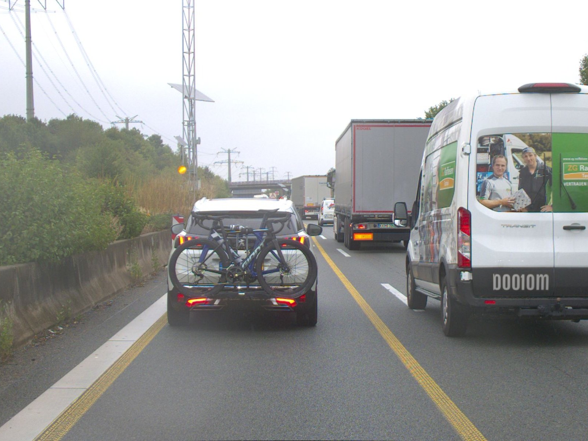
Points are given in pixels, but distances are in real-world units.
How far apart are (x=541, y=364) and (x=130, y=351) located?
13.4 ft

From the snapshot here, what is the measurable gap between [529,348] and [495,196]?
1694mm

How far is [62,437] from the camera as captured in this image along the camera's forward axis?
8.10 m

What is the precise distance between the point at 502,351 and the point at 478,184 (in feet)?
5.63

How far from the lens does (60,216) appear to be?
47.9 ft

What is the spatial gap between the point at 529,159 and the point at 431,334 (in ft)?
9.27

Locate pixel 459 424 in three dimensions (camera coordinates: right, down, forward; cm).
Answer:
(115, 140, 876)

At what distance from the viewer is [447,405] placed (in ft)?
31.3

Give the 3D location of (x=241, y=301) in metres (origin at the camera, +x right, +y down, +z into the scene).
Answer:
(-0.57, 0.87, 13.69)

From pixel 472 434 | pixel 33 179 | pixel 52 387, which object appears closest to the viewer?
pixel 472 434

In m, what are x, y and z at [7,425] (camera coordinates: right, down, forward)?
(-1.95, 1.38, 8.58)

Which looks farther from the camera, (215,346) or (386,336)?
(386,336)

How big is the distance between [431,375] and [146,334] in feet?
14.2

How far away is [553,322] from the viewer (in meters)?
13.5

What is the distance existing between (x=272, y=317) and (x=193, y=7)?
4275 centimetres

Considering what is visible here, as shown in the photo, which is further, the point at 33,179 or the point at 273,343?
the point at 33,179

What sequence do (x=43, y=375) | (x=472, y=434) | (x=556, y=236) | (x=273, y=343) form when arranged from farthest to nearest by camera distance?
1. (x=273, y=343)
2. (x=556, y=236)
3. (x=43, y=375)
4. (x=472, y=434)

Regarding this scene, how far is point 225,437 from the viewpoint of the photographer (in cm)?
820

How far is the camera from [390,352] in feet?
42.0

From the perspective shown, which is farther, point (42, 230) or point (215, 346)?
point (42, 230)

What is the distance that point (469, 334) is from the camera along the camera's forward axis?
13.6 meters

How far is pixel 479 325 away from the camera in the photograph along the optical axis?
529 inches

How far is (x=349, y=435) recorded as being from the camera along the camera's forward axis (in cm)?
826
